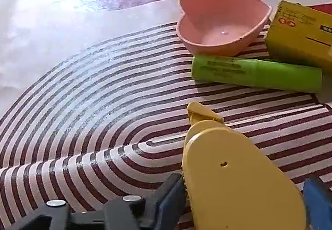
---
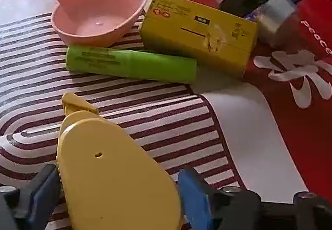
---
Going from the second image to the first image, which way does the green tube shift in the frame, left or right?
right
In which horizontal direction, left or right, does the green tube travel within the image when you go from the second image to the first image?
right
